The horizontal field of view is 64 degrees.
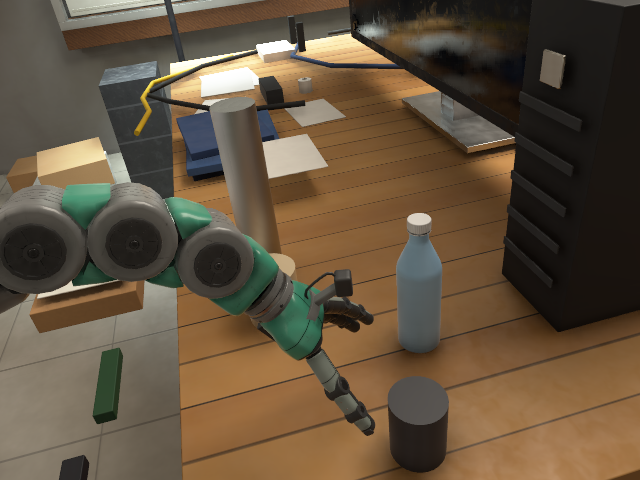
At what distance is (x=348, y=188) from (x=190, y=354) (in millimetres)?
588

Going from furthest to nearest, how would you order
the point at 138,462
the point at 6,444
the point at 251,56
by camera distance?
the point at 251,56 > the point at 6,444 > the point at 138,462

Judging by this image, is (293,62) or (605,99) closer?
(605,99)

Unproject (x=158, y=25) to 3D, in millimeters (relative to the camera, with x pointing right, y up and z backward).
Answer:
(-1055, 1402, -3357)

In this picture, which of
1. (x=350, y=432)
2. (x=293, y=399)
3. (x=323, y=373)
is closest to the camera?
(x=323, y=373)

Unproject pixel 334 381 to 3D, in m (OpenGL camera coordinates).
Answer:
(0.015, -0.150, -0.546)

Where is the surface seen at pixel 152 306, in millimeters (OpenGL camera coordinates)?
(-738, -293, -2262)

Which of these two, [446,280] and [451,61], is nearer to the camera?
[446,280]

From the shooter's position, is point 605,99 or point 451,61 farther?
point 451,61

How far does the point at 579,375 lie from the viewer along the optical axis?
0.711m

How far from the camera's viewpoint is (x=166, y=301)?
2.282 meters

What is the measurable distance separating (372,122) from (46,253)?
1.292 metres

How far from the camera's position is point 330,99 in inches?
71.51

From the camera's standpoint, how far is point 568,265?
717mm

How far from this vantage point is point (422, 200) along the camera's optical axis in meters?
1.157

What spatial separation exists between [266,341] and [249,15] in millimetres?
3144

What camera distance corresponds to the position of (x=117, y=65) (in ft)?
11.633

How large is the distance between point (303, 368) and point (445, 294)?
0.924ft

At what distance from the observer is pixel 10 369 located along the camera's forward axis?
6.634 ft

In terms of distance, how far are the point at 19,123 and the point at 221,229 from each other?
3789 millimetres

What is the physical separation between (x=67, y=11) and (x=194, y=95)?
6.336ft

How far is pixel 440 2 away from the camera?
4.035ft

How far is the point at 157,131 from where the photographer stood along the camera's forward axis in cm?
291.2
